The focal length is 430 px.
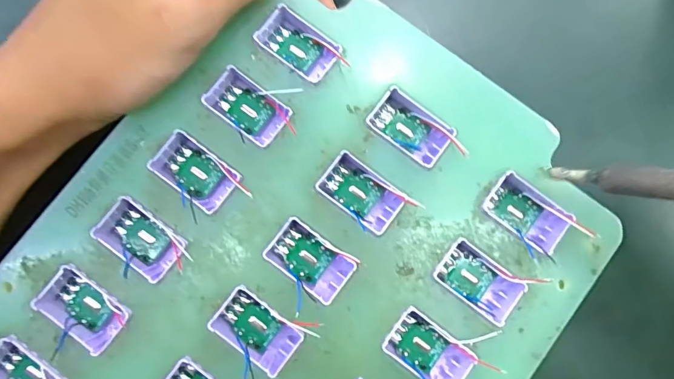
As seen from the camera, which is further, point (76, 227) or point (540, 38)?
point (540, 38)

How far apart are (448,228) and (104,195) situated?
0.429 ft

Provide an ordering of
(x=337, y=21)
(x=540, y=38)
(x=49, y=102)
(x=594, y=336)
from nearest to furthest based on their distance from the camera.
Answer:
(x=49, y=102), (x=337, y=21), (x=594, y=336), (x=540, y=38)

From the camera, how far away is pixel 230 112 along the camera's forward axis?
17.3 centimetres

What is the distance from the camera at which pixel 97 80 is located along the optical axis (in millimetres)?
151

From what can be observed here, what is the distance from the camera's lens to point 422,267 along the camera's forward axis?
0.16 meters

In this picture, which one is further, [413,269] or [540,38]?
[540,38]

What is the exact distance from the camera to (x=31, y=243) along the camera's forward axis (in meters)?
0.16

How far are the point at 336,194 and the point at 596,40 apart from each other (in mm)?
152

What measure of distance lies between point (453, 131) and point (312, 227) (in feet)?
0.22

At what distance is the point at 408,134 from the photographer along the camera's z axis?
175 millimetres

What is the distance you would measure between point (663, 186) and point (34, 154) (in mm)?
204

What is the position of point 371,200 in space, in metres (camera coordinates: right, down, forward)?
(0.014, 0.004, 0.171)

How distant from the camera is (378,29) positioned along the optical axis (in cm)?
17.1

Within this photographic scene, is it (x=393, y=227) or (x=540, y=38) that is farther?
(x=540, y=38)

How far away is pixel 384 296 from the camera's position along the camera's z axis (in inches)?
6.26

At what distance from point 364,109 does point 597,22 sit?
0.13 metres

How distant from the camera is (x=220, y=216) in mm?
162

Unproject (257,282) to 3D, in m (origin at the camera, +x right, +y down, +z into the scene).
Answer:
(-0.030, 0.035, 0.159)

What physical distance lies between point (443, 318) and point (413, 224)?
3.6 centimetres

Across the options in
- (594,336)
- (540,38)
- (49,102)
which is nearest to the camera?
(49,102)

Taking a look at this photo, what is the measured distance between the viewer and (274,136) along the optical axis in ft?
0.54

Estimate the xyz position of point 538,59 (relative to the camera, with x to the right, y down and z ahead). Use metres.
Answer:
(0.100, -0.065, 0.212)
